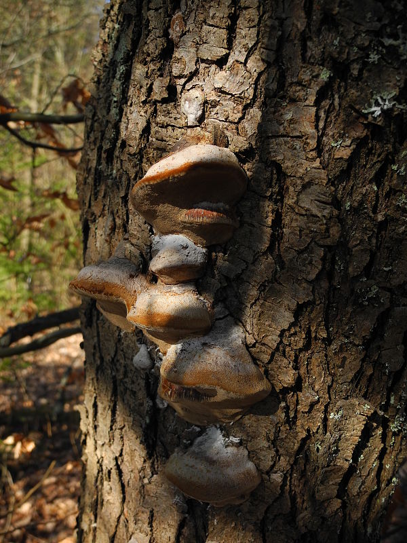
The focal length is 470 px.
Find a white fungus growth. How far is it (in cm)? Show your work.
Location: (192, 106)
Endpoints: (192, 125), (193, 89)
Span in pixels = sqrt((193 - 192)^2 + (125 - 89)^2) = 36 px
Physical span ≈ 3.4 cm
Depth = focal length * physical span / span in pixels = 470 * 3.4 / 36 = 44.4 cm
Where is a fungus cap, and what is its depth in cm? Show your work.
Location: (192, 194)
Endpoints: (133, 206), (246, 182)
Span in pixels = sqrt((246 - 133)^2 + (206 - 182)^2) = 116 px
Physical span ≈ 10.3 cm
Depth = focal length * physical span / span in pixels = 470 * 10.3 / 116 = 41.7 cm
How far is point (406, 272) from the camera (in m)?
0.427
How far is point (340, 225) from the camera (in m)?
0.421
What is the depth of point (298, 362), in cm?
45.2
